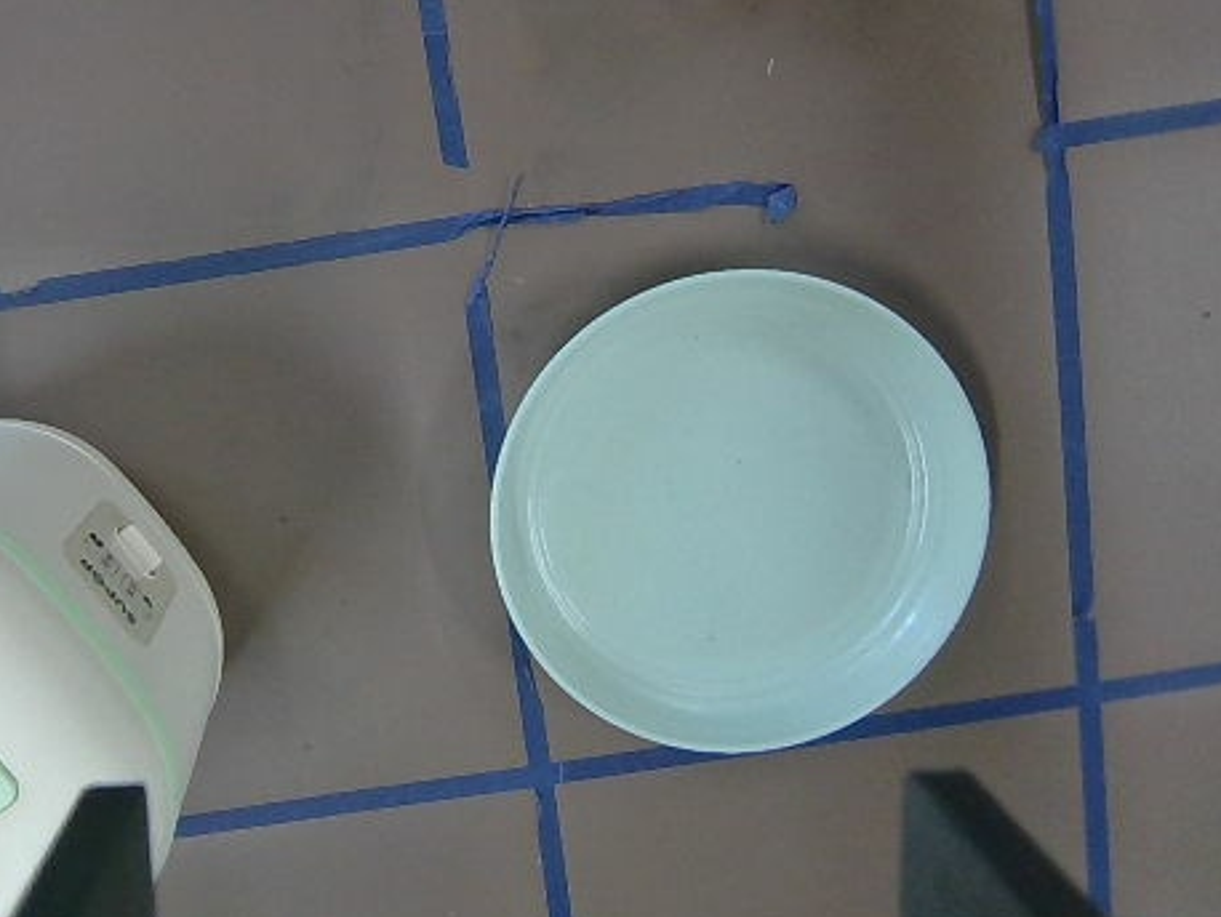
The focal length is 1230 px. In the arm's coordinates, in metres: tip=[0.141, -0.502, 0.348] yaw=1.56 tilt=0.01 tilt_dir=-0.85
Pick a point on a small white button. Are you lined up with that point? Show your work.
Small white button: at (134, 555)
Spot straight below the gripper: (466, 414)
Gap right in the picture ~ -0.118 m
Gap up in the picture ~ -0.037 m
Picture right, in the arm's axes = (cos(yaw), sin(yaw)) = (cos(1.56), sin(1.56)) = (0.011, 1.000)
Picture up, in the arm's axes = (-sin(yaw), cos(yaw)) = (-1.000, 0.011)
Move = gap right * picture right + gap up * picture up = -0.118 * (0.011, 1.000) + (-0.037) * (-1.000, 0.011) = (0.036, -0.118) m
Goal = tip + move = (0.141, -0.502) + (0.036, -0.118) = (0.177, -0.620) m
Length of the move = sqrt(0.036**2 + (-0.118)**2) = 0.123 m
Lined up (within 0.02 m)? 0.123 >= 0.02, so no
